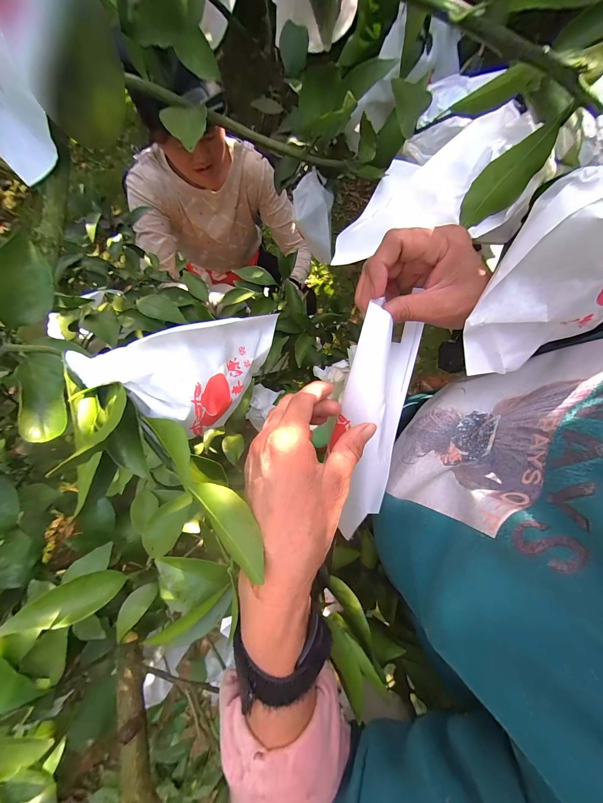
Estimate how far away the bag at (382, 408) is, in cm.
26.0
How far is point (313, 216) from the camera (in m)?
0.50
